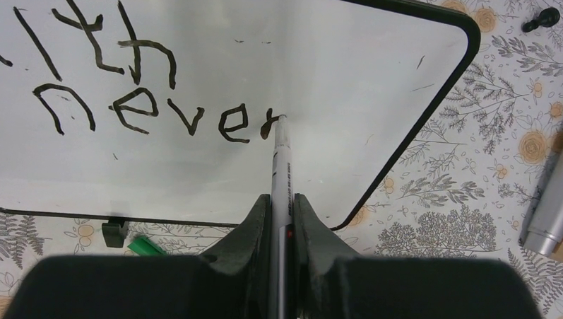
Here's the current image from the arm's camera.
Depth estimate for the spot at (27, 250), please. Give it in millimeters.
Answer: Roughly 266 mm from the viewpoint.
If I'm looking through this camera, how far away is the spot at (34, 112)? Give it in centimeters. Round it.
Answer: Looks like 17 cm.
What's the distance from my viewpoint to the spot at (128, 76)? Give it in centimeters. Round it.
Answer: Depth: 16 cm.
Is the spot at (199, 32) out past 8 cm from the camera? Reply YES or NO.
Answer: YES
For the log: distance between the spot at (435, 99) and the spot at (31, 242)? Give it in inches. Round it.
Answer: Around 13 in.
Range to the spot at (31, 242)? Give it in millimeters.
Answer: Roughly 267 mm.
